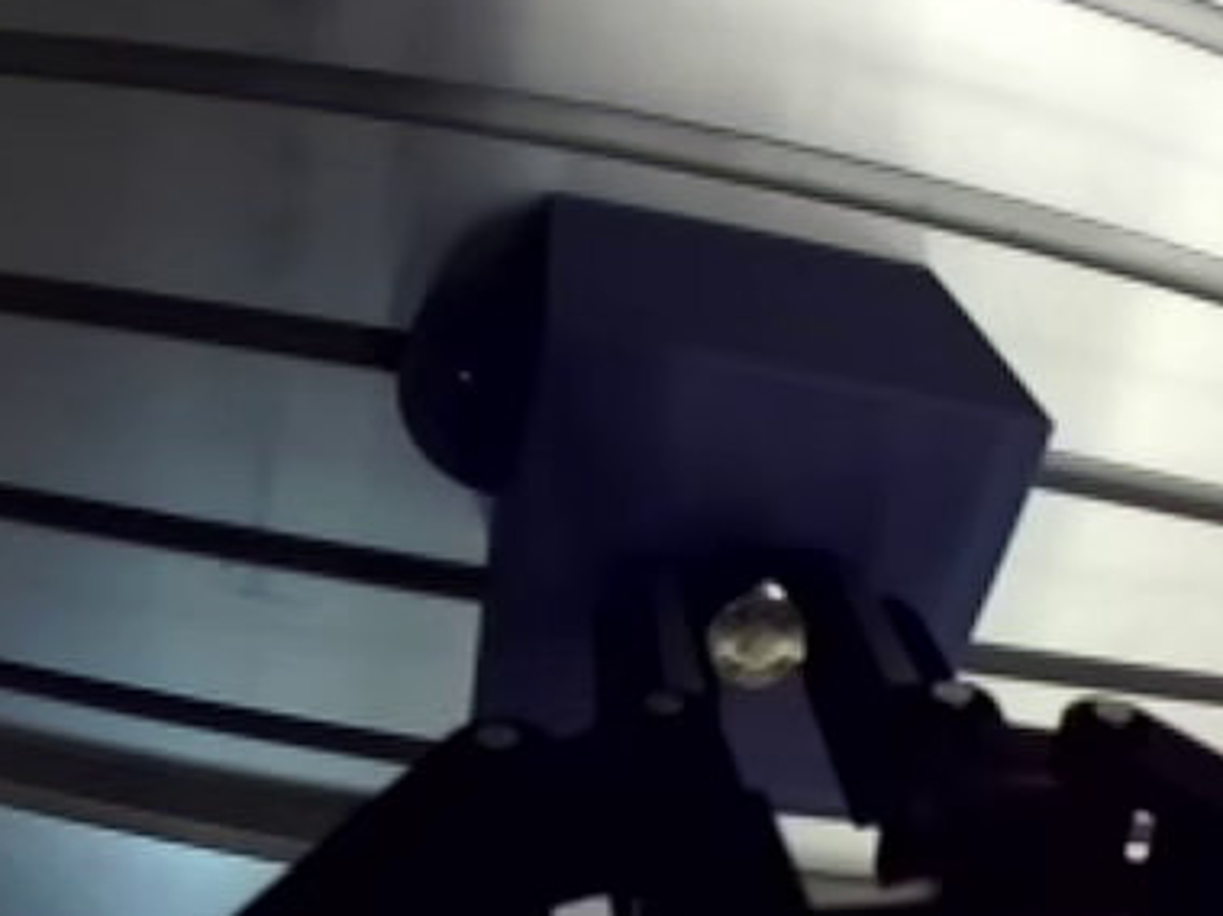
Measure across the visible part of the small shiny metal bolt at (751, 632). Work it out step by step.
Actual span ≈ 1.2 cm
Opposite edges: (733, 604), (779, 678)
Span in pixels = √((779 − 733)² + (678 − 604)²) = 87 px
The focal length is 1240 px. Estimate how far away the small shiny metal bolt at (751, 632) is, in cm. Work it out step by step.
Distance = focal length × actual span ÷ span in pixels = 1240 × 1.2 ÷ 87 = 17.1 cm
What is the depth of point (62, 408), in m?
0.247
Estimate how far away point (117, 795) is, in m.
0.292
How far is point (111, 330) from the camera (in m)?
0.239
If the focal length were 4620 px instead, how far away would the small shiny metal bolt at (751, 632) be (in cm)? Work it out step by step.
Distance = focal length × actual span ÷ span in pixels = 4620 × 1.2 ÷ 87 = 63.7 cm
